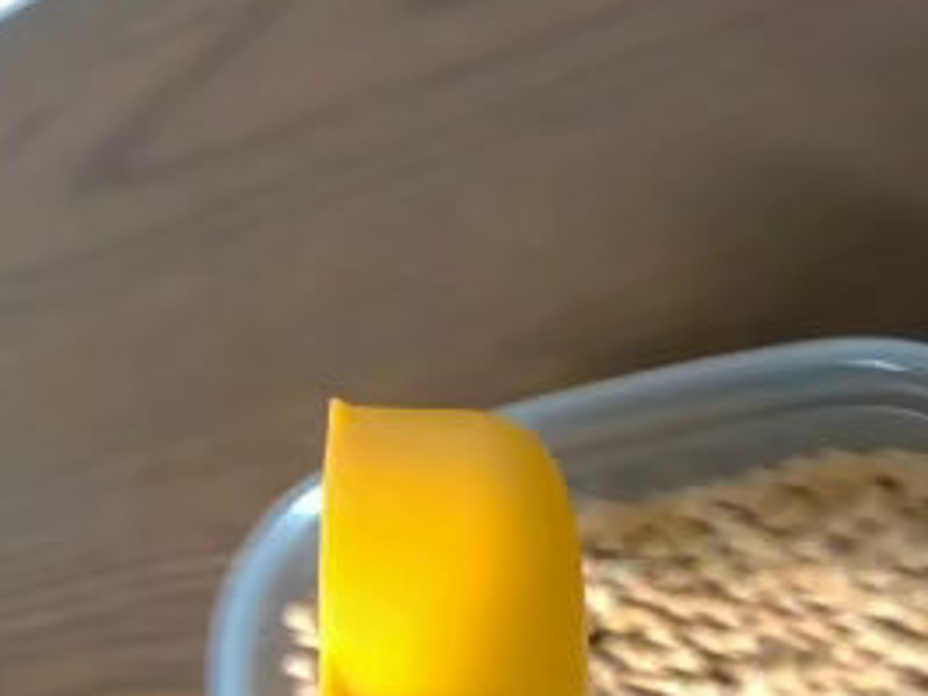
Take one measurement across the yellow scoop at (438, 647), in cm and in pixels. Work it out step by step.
True size ~ 2.9 cm
Edges: (323, 647), (583, 647)
Size in the image = 583 - 323 = 260 px
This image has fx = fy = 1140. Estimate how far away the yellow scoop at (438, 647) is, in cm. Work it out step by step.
Depth = focal length * true size / size in the image = 1140 * 2.9 / 260 = 12.7 cm
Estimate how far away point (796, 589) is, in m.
0.203
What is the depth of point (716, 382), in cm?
19.5
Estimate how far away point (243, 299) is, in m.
0.360
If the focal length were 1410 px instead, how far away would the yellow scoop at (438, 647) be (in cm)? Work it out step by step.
Depth = focal length * true size / size in the image = 1410 * 2.9 / 260 = 15.7 cm
